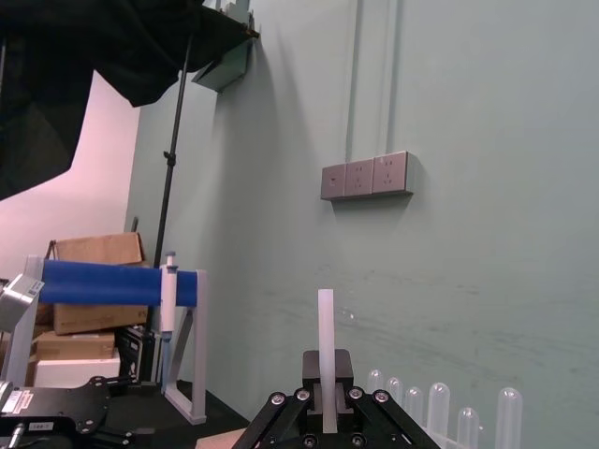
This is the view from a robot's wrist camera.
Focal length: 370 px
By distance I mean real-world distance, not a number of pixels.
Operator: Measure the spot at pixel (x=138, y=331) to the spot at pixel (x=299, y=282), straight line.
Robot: About 101.3 cm.
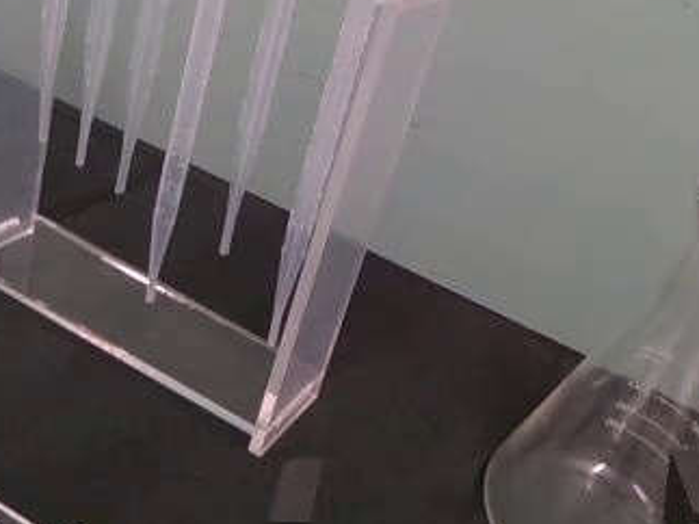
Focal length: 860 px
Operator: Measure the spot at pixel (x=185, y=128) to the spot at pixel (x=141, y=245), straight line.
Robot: About 13.5 cm.
